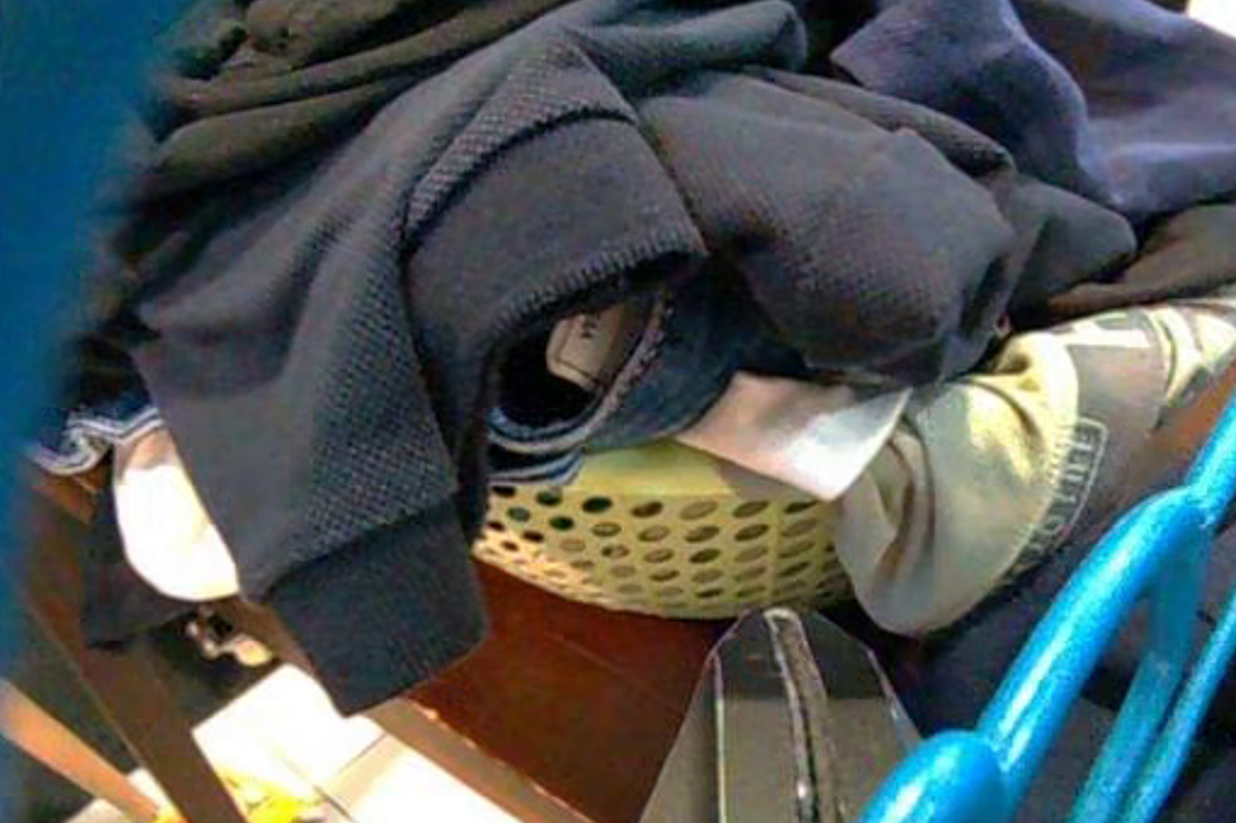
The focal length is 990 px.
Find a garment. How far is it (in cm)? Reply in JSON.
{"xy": [1001, 462], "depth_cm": 18.7}
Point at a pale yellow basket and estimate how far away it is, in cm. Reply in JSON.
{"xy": [661, 530], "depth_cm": 22.7}
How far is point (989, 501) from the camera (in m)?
0.188
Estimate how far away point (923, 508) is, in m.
0.189
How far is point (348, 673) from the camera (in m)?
0.130
